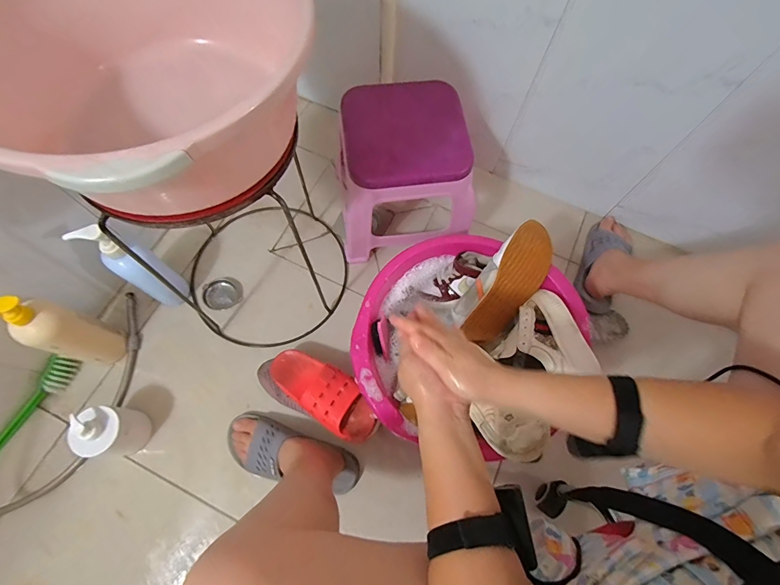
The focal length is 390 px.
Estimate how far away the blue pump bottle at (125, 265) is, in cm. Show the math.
Edges: (69, 232), (182, 303)
True span: about 26.0 cm
Span in the image = sqrt((182 - 69)^2 + (303 - 232)^2) = 133 px
Distance = focal length * true span / span in the image = 390 * 26.0 / 133 = 76.2 cm
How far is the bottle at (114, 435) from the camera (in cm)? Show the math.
Edges: (66, 434), (152, 426)
True span: about 15.6 cm
Span in the image = sqrt((152 - 66)^2 + (434 - 426)^2) = 86 px
Distance = focal length * true span / span in the image = 390 * 15.6 / 86 = 70.7 cm
